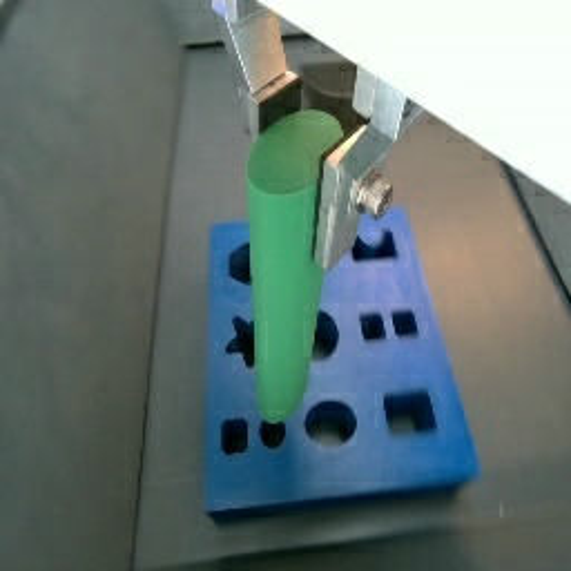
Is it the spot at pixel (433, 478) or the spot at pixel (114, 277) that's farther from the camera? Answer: The spot at pixel (114, 277).
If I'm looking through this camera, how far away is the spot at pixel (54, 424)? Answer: About 292 mm.
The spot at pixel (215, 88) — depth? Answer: About 601 mm.
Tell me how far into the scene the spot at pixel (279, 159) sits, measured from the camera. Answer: About 124 mm.
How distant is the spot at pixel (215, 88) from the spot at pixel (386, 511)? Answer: About 543 mm.
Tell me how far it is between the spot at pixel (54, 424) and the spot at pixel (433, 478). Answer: About 318 mm.
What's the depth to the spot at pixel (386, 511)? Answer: About 317 mm.
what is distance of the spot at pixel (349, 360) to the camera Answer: About 330 mm.
